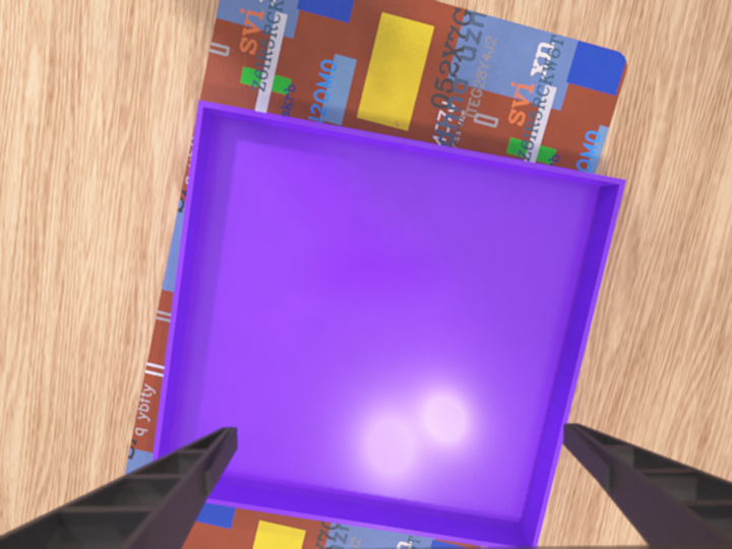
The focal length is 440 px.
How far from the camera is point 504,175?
0.998ft

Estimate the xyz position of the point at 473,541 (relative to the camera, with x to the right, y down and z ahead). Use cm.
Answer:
(7.7, 19.2, 31.5)

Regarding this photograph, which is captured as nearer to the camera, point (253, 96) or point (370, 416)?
point (253, 96)

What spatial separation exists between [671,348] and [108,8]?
1.510 feet

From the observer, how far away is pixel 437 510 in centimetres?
33.3

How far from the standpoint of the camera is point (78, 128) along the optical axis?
0.30m

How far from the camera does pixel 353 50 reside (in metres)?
0.30

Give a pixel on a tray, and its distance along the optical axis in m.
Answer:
(381, 324), 0.316 m

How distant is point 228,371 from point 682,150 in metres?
0.36

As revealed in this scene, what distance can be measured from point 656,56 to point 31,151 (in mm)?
433

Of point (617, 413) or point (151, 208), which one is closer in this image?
point (151, 208)

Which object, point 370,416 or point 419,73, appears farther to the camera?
point 370,416

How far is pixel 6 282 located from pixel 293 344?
0.21m

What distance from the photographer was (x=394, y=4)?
29.3 cm

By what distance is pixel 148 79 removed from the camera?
11.69 inches

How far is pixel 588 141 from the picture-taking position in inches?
12.01

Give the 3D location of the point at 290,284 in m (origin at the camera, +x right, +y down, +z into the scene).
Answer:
(-0.054, 0.007, 0.311)

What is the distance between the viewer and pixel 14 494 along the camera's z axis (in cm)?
33.1
